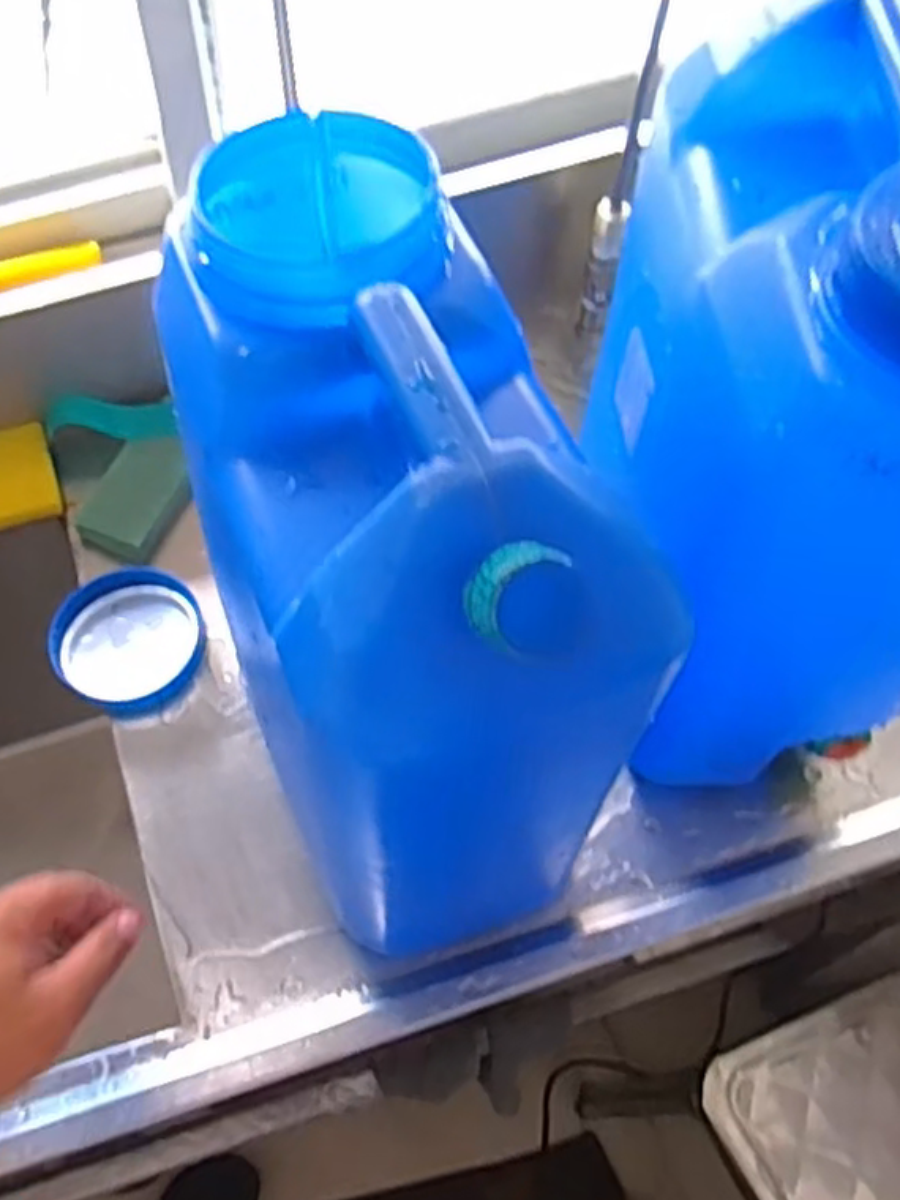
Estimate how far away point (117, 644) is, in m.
0.804
